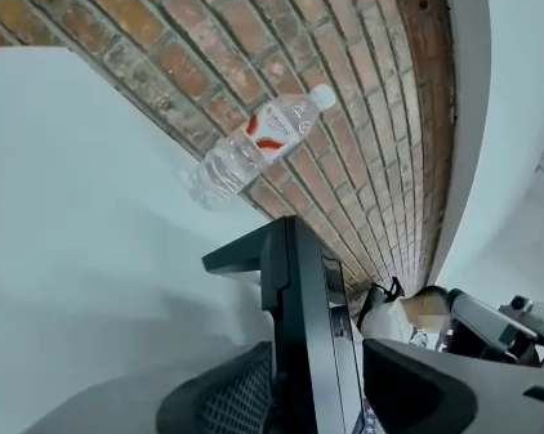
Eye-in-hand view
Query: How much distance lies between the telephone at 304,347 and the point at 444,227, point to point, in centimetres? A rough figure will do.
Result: 125
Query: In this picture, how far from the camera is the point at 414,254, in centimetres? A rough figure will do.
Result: 108
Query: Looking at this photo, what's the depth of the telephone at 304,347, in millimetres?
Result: 93
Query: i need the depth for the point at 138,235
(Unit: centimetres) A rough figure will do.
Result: 15
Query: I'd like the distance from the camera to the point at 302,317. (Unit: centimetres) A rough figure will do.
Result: 10
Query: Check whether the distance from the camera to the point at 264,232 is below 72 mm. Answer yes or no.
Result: no
